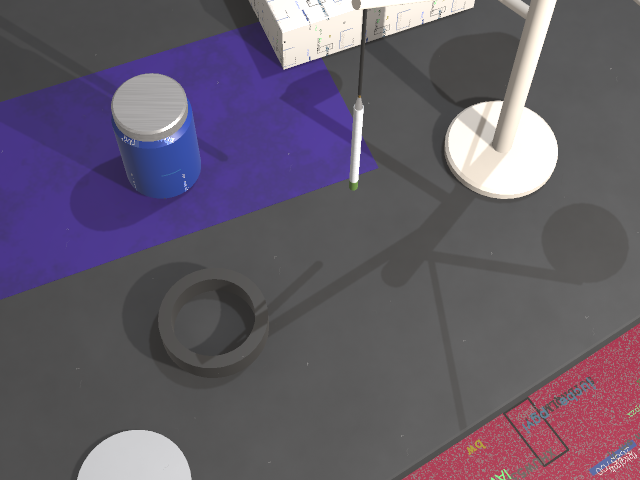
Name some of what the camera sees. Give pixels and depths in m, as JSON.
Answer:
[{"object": "pen", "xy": [356, 143], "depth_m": 0.846}]

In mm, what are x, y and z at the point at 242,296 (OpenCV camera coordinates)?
(-72, 53, 954)

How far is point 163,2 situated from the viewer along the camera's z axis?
1132 mm

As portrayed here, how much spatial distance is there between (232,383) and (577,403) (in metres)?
0.80

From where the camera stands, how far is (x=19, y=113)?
105.8 cm

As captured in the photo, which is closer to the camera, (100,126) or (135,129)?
(135,129)

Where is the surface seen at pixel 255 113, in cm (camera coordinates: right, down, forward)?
(-6.7, -13.1, 106.0)

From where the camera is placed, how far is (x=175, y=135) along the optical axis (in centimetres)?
93.0

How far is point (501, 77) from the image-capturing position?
108.5 cm

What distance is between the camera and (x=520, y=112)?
96.6 cm

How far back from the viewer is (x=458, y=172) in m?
1.01

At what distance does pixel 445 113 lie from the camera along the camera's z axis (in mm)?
1062

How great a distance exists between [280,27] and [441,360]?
0.37 m

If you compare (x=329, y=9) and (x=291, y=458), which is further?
(x=329, y=9)

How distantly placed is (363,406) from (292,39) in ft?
1.27

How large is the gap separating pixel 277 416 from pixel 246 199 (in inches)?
8.89

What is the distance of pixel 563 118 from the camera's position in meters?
1.06

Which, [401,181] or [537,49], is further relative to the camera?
[401,181]
